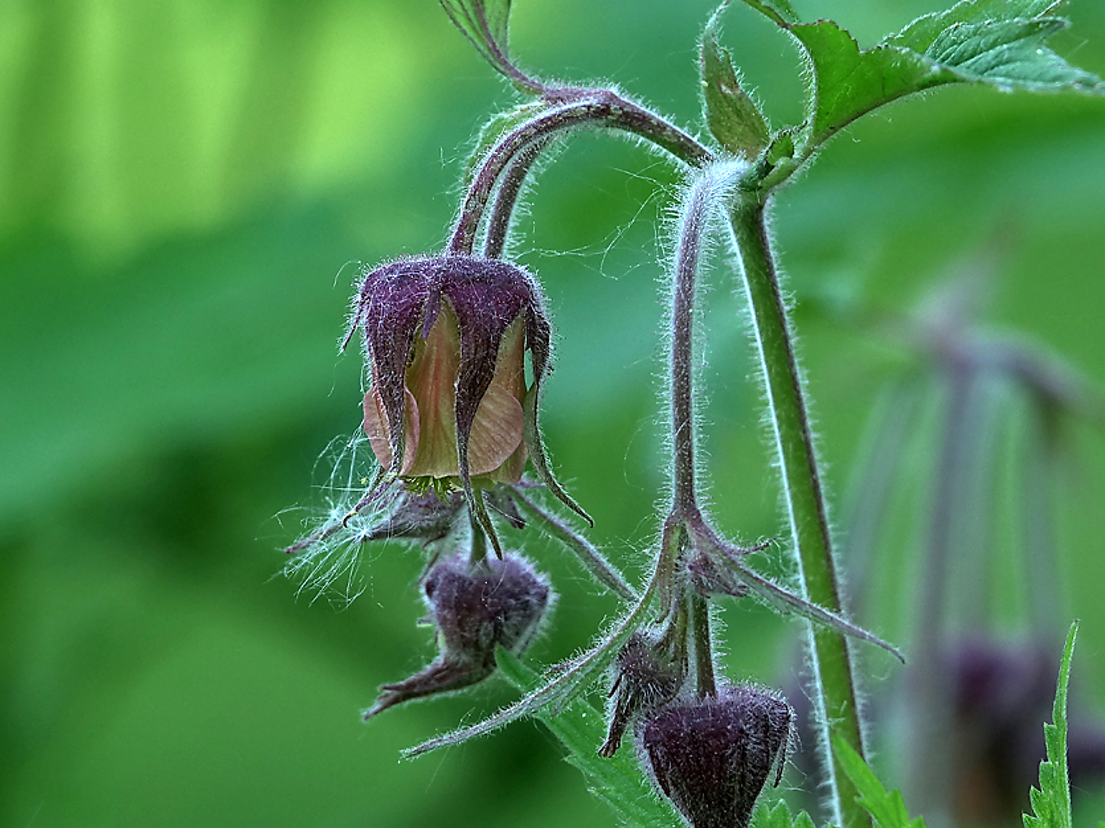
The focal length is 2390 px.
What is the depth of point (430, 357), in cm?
17.1
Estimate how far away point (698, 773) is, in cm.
16.7
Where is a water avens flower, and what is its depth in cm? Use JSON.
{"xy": [451, 367], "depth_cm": 17.1}
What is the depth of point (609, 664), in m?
0.170
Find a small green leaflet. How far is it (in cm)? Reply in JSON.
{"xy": [925, 52], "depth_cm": 16.4}
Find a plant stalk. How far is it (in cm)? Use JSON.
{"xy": [801, 505], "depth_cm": 17.8}
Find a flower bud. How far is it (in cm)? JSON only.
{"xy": [720, 771], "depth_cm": 16.7}
